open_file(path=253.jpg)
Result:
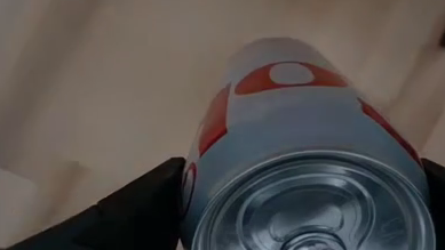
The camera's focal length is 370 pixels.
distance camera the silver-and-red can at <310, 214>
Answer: about 8.4 cm
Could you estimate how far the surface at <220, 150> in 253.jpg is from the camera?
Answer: about 9.1 cm
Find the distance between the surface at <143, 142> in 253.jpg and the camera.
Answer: about 29.5 cm
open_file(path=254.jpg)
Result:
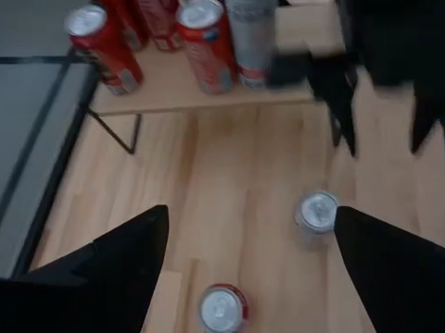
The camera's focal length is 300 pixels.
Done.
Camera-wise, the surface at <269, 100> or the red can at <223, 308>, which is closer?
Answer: the red can at <223, 308>
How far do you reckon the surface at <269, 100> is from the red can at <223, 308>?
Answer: about 28.7 cm
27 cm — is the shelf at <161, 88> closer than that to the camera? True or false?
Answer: false
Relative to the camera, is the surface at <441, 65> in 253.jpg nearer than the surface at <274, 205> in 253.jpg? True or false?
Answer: false
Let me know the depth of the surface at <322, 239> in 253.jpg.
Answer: about 8.3 cm
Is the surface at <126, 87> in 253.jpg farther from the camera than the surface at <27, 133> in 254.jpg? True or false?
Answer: false
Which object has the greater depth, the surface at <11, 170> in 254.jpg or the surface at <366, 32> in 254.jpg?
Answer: the surface at <11, 170> in 254.jpg
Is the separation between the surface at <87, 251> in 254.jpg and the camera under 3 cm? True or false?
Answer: false
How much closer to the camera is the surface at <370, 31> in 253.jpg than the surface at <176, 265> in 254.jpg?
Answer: 20.6 cm
